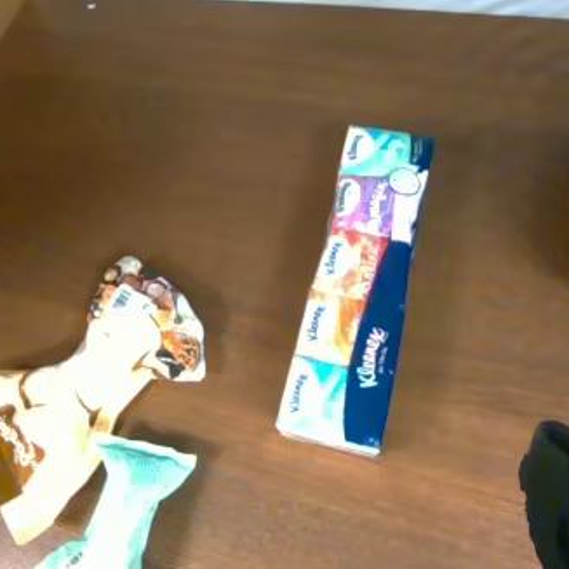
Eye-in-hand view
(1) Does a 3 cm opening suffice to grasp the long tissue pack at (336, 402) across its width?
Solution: no
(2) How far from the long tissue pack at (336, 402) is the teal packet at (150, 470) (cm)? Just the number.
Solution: 15.3
